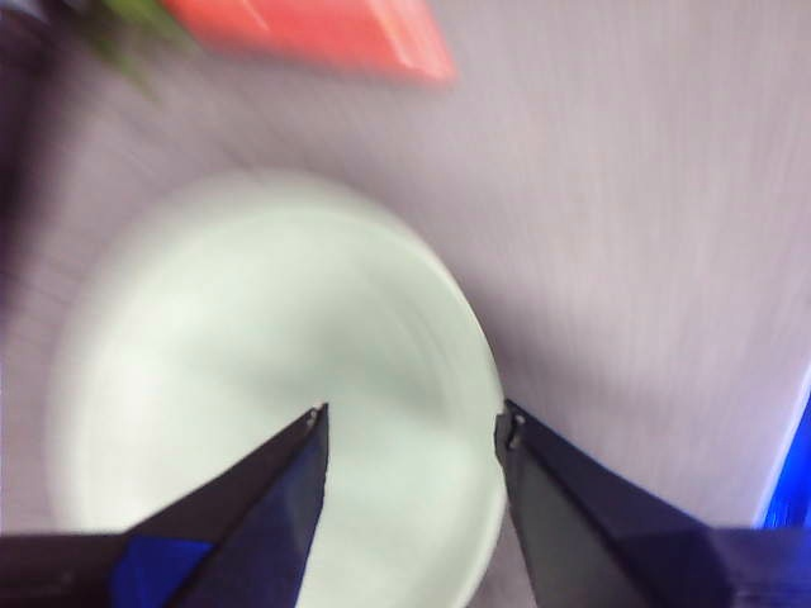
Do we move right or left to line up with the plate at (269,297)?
Left

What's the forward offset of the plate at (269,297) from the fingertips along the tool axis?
13.9 centimeters

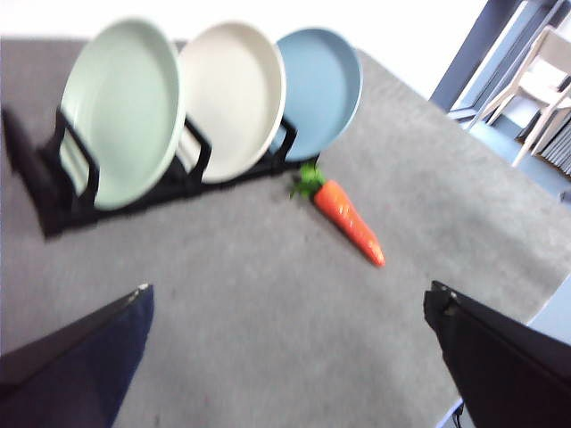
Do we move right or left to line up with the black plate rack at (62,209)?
Left

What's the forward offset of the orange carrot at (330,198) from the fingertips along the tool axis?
41.9 centimeters

